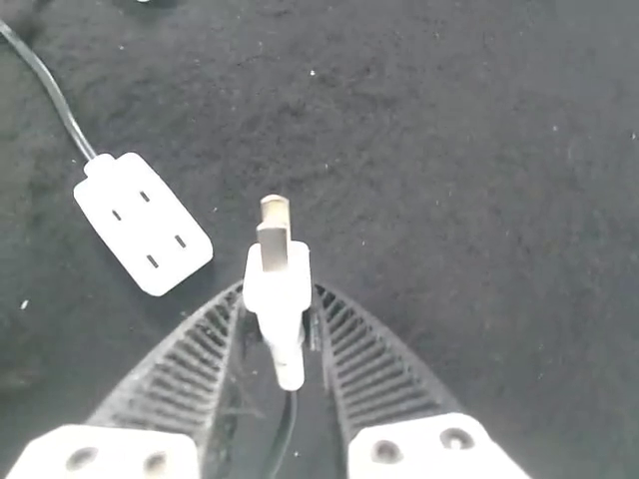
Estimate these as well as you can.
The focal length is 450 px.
What's the camera's distance to the outlet socket at pixel (144,234), in centimetres? Just the number.
17.0
Does a 7 cm opening suffice to grasp the outlet socket at pixel (144,234) across its width? (yes/no)
Yes.
How far from the camera would you say the two-prong plug at pixel (278,271) is, in centimetres? Just the number.
11.4
I'd like the real length of the outlet socket at pixel (144,234), please. Use centimetres. Just the number.
5.9
